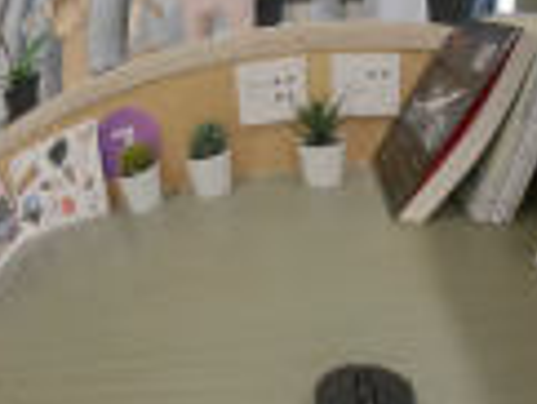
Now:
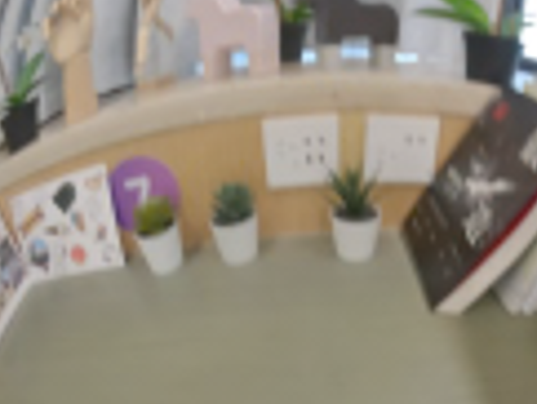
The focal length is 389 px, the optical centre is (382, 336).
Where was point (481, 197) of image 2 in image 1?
[438, 110]
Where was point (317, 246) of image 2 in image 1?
[288, 180]
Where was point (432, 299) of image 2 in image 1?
[394, 210]
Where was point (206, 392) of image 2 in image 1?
[163, 296]
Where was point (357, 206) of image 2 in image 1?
[323, 134]
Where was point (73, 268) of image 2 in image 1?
[62, 220]
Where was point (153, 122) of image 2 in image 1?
[138, 76]
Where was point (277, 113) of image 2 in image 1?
[248, 59]
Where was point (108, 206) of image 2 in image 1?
[96, 156]
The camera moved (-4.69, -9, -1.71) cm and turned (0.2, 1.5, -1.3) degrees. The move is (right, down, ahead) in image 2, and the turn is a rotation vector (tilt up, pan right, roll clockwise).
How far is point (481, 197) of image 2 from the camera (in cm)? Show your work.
Same point in image 1: (438, 110)
Lens distortion: too large to triangulate
Depth by eye ≈ 37.0 cm
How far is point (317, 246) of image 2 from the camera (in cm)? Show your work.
Same point in image 1: (288, 180)
Lens distortion: too large to triangulate
Depth by eye ≈ 48.0 cm
